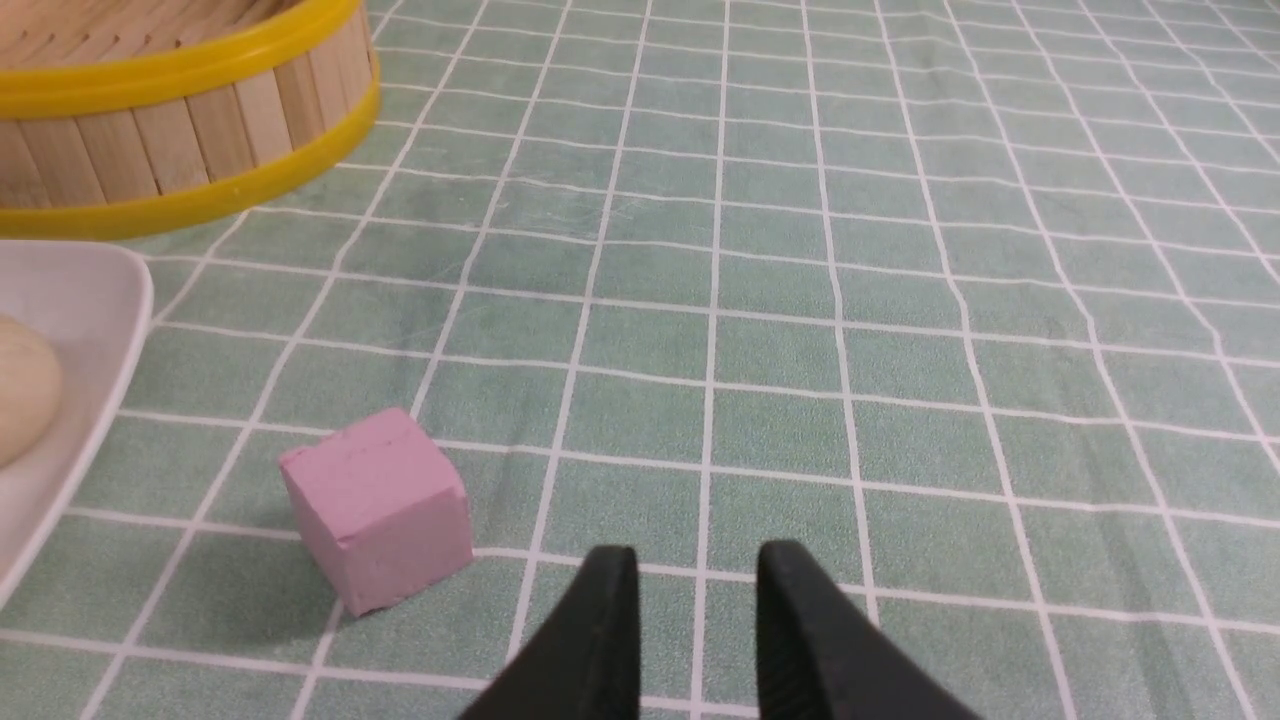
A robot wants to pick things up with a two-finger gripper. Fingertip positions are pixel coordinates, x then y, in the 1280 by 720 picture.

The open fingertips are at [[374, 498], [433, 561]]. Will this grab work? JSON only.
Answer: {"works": false, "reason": "too_narrow"}

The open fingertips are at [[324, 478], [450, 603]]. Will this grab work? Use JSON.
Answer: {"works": true}

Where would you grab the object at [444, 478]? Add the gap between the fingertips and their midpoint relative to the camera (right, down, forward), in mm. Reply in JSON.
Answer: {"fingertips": [[283, 590], [476, 488]], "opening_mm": 59, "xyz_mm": [-78, 45, 258]}

